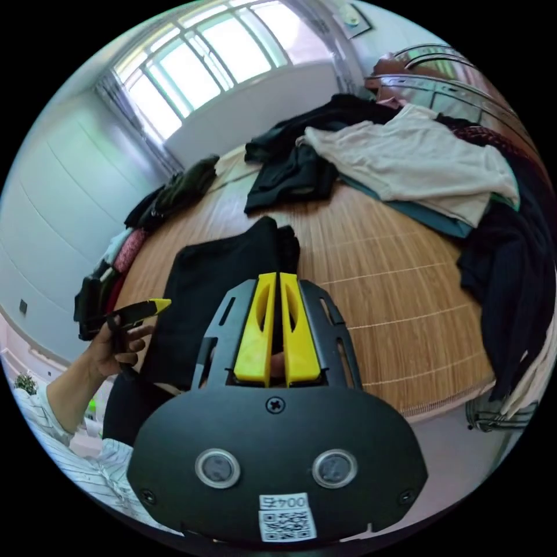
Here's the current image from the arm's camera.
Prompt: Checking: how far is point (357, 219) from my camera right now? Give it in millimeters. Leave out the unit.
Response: 244

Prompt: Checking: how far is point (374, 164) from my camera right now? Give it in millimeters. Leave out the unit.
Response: 257

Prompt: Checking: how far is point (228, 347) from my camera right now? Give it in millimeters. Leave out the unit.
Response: 68

